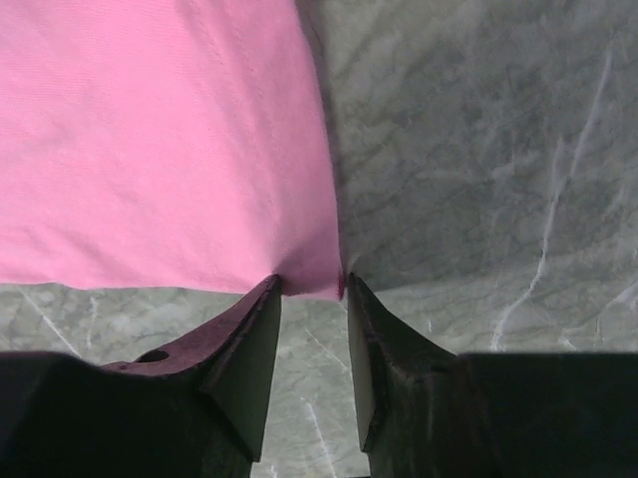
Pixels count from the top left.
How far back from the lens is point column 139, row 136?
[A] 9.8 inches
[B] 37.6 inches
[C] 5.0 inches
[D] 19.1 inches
C
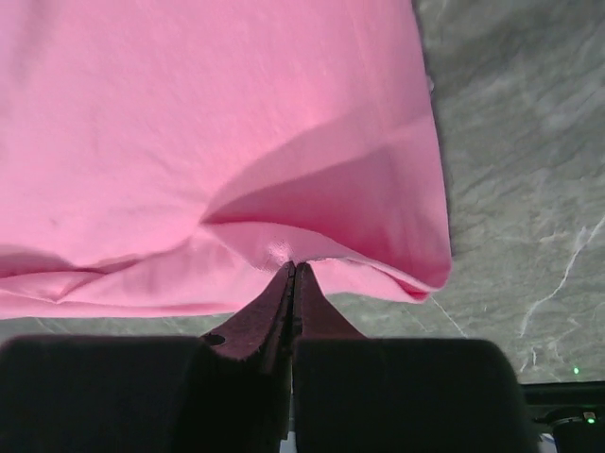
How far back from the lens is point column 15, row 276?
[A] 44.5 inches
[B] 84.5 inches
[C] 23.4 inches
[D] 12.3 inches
D
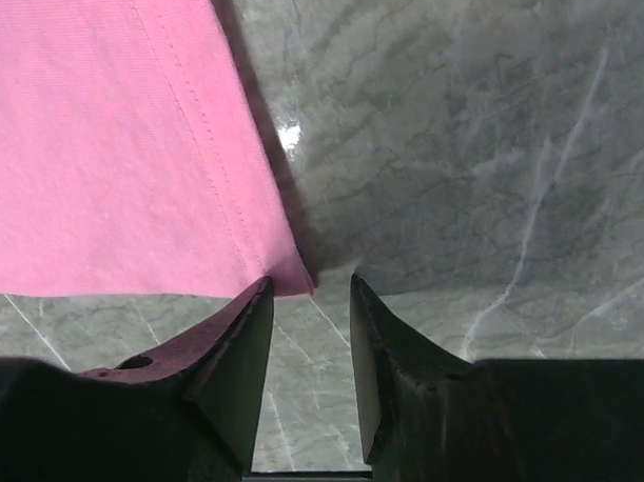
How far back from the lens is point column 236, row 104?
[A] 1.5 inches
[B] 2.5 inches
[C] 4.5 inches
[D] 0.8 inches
C
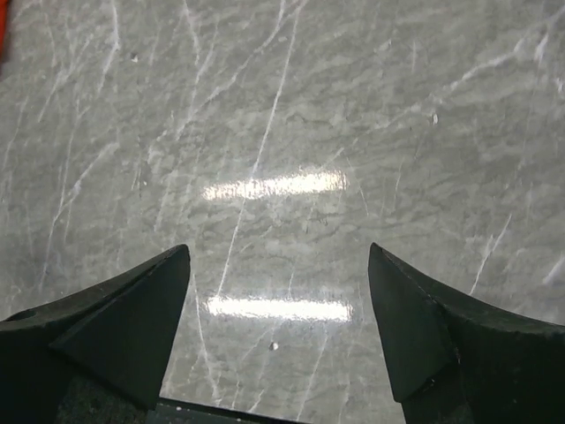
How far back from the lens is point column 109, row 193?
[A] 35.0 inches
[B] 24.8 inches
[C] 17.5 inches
C
